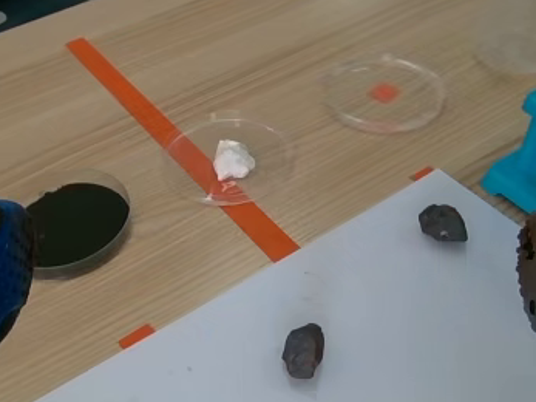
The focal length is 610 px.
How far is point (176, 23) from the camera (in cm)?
57.1
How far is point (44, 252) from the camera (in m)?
0.38
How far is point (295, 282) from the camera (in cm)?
35.7
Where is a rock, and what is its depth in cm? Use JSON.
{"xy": [305, 342], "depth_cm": 30.8}
